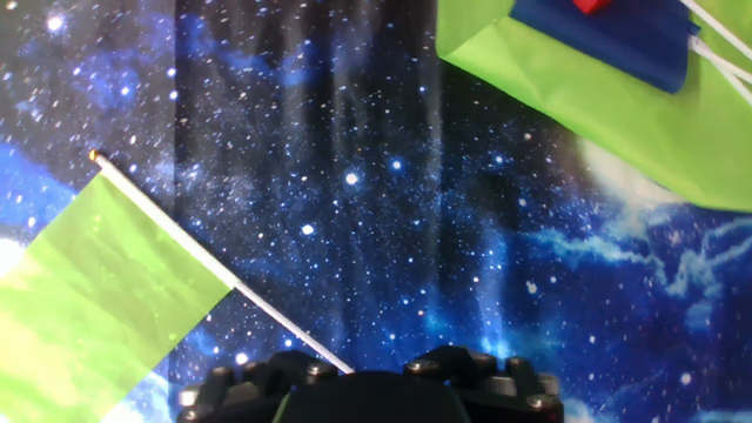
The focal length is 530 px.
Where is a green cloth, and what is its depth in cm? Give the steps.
Location: (108, 293)
Opposite edges: (21, 261), (141, 378)
Size in the image = √((141 - 21)² + (378 - 261)²) = 168 px
Actual size ≈ 13.2 cm
Distance = focal length × actual size / size in the image = 530 × 13.2 / 168 = 41.6 cm
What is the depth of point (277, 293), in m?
0.421
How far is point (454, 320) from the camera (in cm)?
42.1
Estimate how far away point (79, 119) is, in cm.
41.9
